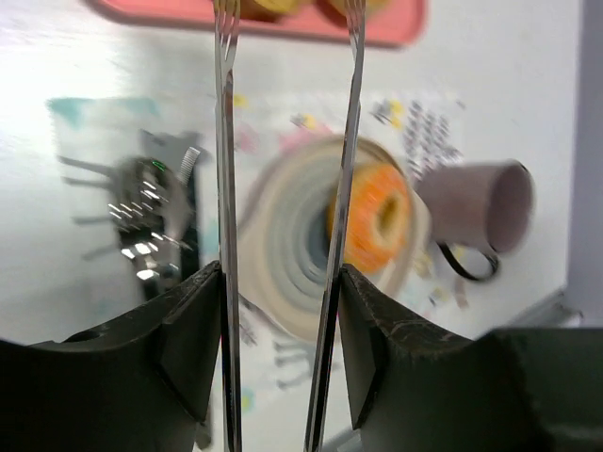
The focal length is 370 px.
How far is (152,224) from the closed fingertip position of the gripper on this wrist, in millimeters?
133

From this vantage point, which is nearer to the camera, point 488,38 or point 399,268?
point 399,268

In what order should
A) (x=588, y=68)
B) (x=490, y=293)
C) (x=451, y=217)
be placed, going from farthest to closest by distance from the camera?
(x=588, y=68) > (x=490, y=293) > (x=451, y=217)

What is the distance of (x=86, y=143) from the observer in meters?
0.225

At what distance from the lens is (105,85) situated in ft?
0.747

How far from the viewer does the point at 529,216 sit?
37.3 cm

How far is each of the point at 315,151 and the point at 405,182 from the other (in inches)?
3.41

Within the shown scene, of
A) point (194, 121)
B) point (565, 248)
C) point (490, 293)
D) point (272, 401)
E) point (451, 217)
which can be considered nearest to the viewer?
point (194, 121)

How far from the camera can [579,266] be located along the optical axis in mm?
661

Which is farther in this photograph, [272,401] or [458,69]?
[458,69]

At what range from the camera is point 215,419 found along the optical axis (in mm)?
301

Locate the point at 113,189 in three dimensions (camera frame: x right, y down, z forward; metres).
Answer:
(-0.116, -0.025, 0.235)

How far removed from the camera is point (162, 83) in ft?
0.804

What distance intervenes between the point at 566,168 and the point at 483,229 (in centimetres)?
39.1

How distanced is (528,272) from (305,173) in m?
0.454

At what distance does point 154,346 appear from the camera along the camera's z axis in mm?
75

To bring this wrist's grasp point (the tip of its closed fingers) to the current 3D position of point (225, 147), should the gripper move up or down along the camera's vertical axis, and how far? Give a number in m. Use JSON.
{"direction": "up", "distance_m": 0.078}

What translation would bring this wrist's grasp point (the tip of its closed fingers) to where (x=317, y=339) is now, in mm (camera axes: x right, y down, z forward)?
(27, 82, 183)

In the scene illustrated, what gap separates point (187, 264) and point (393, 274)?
21.1 cm

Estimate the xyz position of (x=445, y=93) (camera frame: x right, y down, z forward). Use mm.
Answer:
(166, -150, 404)

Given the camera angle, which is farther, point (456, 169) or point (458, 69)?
point (458, 69)

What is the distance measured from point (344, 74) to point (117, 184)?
0.212 m

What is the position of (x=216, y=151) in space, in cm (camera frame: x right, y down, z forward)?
(-5.7, -5.7, 27.0)

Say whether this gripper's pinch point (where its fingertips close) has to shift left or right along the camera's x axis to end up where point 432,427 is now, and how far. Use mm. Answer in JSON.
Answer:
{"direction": "right", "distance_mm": 26}

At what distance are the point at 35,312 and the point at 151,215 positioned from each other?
90 mm

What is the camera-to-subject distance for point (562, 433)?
0.029m

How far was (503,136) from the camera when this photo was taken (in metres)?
0.479
